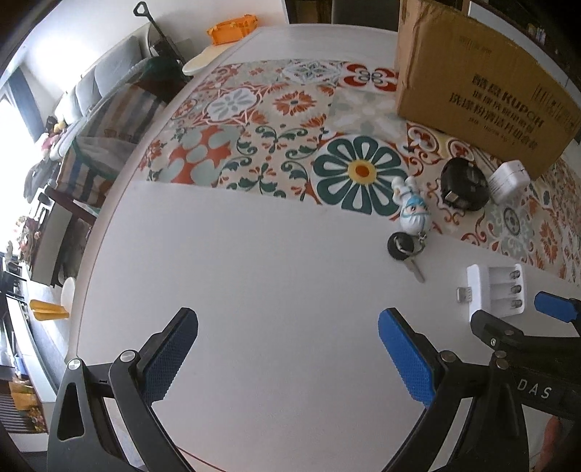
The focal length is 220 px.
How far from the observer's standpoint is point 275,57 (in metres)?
0.295

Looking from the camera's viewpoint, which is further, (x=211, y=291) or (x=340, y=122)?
(x=340, y=122)

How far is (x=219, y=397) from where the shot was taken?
0.145 metres

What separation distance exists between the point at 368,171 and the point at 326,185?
0.043 meters

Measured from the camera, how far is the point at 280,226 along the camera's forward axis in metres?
0.183

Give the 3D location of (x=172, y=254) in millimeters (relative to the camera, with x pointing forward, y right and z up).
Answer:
(191, -110, -7)

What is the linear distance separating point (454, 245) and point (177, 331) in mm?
206

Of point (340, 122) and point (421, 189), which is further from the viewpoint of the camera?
point (340, 122)

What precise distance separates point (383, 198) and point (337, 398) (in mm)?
165

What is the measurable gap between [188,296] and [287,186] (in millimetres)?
130

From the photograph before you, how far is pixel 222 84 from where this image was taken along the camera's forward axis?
28.4 centimetres

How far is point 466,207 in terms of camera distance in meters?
0.149

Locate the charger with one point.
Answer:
[496, 291]

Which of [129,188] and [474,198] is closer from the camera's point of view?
[474,198]

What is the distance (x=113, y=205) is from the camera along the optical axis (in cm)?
23.1

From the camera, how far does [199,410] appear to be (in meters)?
0.142

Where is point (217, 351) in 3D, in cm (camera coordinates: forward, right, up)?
(15.7, -5.6, -8.3)

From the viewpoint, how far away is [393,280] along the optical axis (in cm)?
15.5
